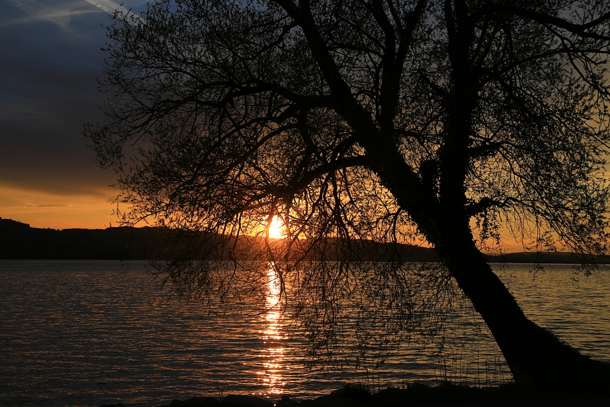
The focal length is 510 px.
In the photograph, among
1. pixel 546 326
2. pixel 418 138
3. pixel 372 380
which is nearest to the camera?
pixel 418 138

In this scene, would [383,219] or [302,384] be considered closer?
[383,219]

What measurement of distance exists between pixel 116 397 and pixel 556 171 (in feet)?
59.4

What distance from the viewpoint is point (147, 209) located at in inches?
490

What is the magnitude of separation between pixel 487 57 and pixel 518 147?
2.67m

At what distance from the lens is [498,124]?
11839 mm

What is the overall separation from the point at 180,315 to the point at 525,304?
1514 inches

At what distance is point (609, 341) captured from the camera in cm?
3281

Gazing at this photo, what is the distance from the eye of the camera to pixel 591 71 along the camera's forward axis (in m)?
11.7

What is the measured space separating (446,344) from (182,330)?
65.2ft

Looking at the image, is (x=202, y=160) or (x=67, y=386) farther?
(x=67, y=386)

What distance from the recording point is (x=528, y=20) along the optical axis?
12.9 metres

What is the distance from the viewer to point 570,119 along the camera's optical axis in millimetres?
11464

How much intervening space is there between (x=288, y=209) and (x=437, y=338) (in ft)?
78.7

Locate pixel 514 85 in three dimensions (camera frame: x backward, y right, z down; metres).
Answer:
(-11.92, 4.91, -2.77)

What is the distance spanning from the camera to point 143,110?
12.9m

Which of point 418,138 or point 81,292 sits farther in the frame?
point 81,292

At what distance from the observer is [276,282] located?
12273 millimetres

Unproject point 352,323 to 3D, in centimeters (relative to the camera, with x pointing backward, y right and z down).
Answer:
(-3752, 351, 886)

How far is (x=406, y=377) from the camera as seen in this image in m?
22.5

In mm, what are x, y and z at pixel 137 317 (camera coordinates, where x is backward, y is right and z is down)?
(-46934, -15381, 10544)

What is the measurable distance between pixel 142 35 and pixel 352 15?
5358 millimetres

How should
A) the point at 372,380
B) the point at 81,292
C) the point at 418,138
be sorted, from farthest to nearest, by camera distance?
the point at 81,292 > the point at 372,380 > the point at 418,138
